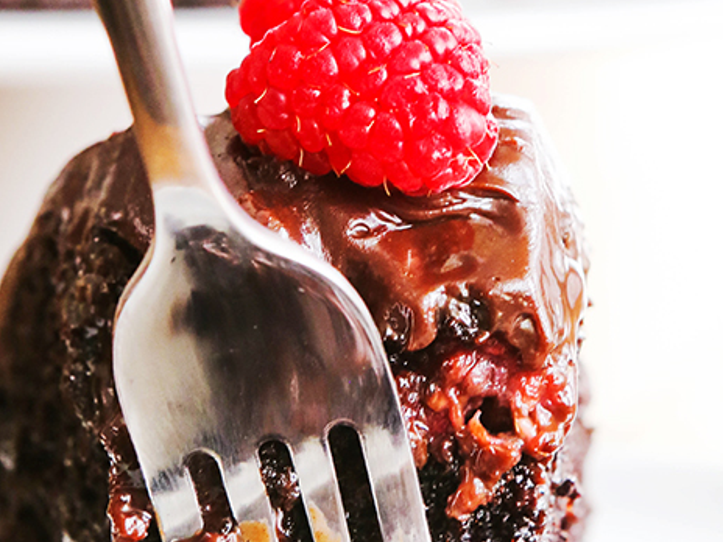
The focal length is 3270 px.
Along the viewing direction, how far away is the fresh raspberry seen at [371, 84]?
Options: 29.0 centimeters | 13.5 centimeters
29.0 centimeters
